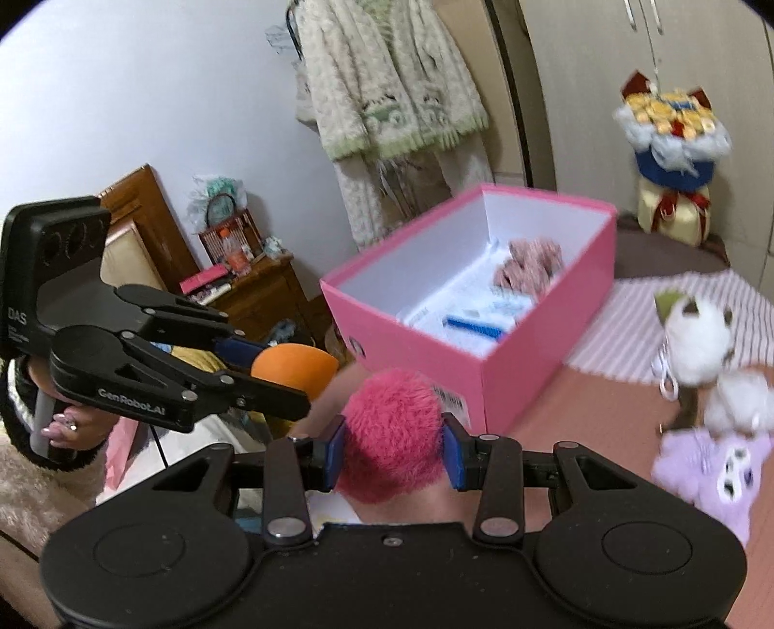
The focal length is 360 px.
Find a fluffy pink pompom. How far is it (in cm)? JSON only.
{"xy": [393, 446], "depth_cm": 13.1}
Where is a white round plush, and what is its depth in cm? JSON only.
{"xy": [700, 339], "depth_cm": 23.2}
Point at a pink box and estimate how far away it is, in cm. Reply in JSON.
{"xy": [487, 392], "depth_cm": 24.5}
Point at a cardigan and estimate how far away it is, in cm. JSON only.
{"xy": [391, 82], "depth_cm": 84.9}
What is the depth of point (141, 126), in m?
0.960
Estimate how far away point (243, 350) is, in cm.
21.8
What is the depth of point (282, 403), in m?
0.181
